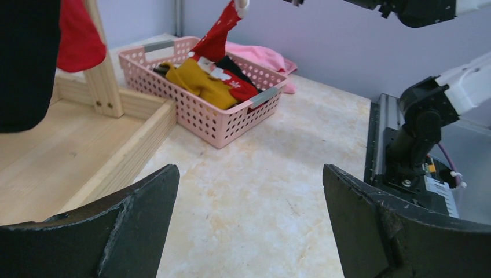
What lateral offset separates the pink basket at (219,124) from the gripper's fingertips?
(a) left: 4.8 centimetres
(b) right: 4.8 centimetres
a
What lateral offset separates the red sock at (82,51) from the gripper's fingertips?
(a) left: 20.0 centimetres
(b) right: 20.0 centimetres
a
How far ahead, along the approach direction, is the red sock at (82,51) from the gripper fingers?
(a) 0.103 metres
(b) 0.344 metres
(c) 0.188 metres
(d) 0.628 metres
c
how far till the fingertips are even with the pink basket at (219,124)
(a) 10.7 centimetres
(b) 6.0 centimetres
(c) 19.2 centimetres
c
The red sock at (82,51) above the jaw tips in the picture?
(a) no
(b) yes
b
